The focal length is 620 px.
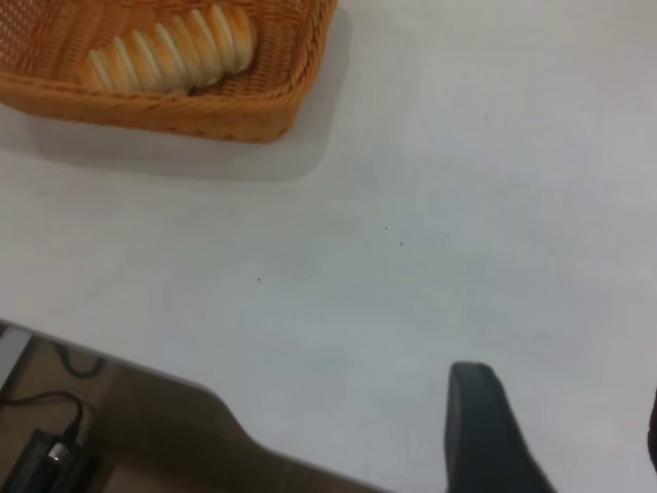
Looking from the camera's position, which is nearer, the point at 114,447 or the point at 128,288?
the point at 128,288

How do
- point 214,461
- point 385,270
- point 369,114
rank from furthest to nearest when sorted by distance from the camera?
point 214,461, point 369,114, point 385,270

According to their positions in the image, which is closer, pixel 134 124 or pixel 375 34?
pixel 134 124

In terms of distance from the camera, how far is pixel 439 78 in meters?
0.541

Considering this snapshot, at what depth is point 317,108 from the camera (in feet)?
1.743

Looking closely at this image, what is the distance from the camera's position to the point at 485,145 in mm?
508

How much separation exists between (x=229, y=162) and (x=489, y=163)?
209 millimetres

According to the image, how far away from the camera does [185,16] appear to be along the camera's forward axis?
498mm

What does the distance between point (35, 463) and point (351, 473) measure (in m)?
1.051

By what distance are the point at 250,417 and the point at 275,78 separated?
0.281 meters

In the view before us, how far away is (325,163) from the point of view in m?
0.506

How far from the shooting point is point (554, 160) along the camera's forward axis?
0.500m

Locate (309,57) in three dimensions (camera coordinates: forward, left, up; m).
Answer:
(0.438, 0.009, 0.136)

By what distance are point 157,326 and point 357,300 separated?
0.145 meters

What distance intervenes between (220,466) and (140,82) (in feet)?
3.240

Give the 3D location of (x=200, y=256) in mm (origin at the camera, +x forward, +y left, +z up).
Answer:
(473, 93, -3)

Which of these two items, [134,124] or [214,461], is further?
[214,461]

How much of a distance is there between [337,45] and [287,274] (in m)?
0.228

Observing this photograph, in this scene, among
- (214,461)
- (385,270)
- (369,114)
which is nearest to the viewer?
(385,270)

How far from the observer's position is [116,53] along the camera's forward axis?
0.475 m

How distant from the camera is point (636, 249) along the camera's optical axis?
0.464 metres

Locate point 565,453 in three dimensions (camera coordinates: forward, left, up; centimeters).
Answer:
(40.4, -15.5, -12.9)

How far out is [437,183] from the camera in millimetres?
494
